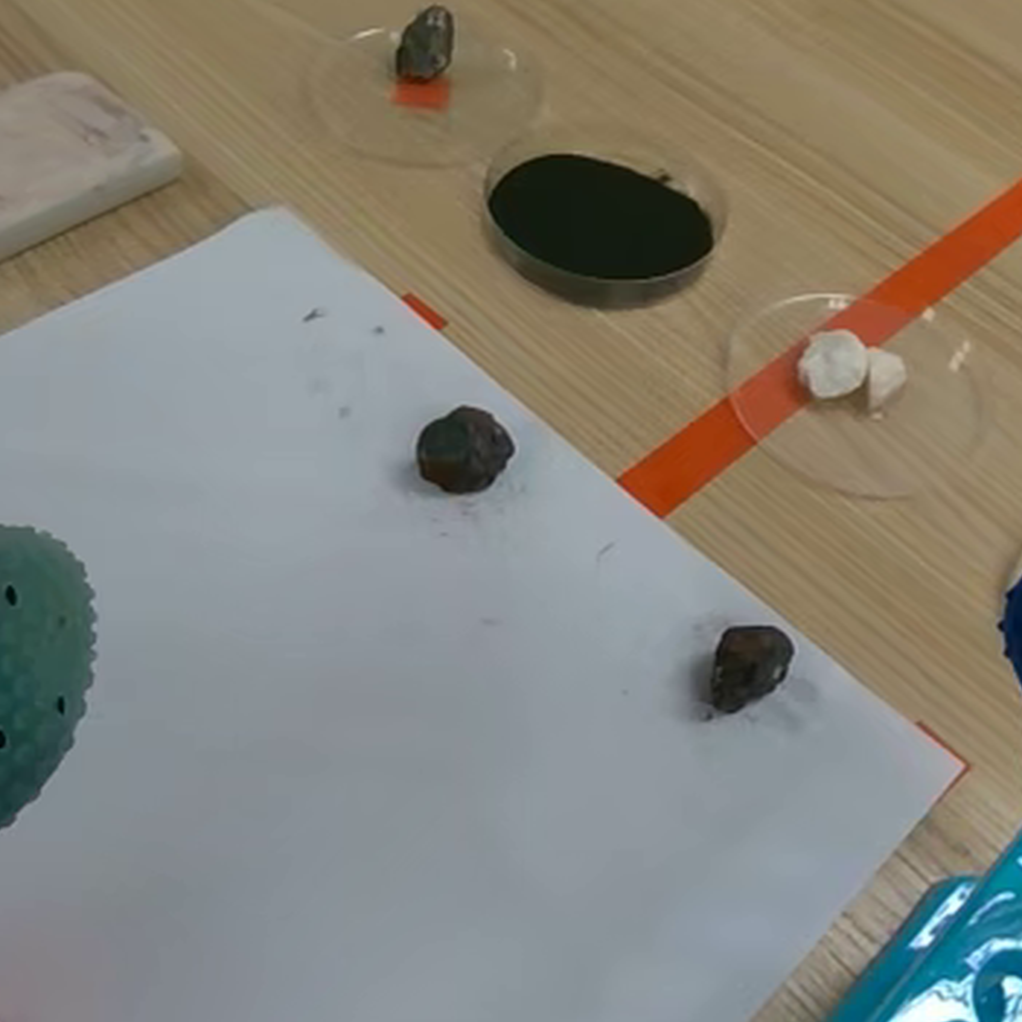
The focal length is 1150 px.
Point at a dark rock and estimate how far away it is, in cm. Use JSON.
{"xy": [461, 452], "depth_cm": 33.5}
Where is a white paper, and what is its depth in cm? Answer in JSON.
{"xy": [397, 889], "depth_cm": 27.9}
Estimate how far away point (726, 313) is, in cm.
40.7
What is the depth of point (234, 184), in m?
0.407
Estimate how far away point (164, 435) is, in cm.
34.3
